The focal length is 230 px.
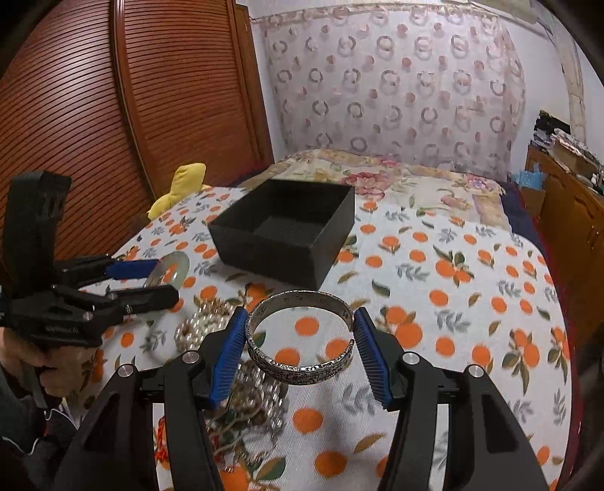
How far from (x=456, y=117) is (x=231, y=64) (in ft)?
5.59

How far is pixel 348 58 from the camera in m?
1.41

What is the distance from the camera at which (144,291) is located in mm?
129

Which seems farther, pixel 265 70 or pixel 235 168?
pixel 265 70

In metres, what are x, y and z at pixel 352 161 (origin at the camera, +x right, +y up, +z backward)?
(0.314, 0.559, -1.297)

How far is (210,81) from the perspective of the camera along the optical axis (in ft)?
2.78

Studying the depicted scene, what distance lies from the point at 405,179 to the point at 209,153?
3.240 feet

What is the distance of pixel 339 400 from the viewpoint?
142 millimetres

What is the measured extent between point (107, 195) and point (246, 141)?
83.7cm

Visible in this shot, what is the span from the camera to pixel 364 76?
1464 mm

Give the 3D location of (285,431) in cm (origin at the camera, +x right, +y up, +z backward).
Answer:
(-1.0, -12.3, -12.8)

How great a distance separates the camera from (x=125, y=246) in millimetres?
356

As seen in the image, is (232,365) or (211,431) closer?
(232,365)

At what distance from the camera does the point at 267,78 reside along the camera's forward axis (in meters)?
1.77

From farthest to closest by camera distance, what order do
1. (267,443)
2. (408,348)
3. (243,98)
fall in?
1. (243,98)
2. (408,348)
3. (267,443)

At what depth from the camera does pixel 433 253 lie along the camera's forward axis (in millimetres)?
242

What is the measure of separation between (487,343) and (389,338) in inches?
5.74

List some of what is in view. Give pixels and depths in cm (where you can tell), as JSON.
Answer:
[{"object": "open black box", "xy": [283, 230], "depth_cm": 31.4}, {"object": "engraved silver cuff bracelet", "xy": [302, 372]}, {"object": "yellow plush toy", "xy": [181, 185], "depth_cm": 59.5}]
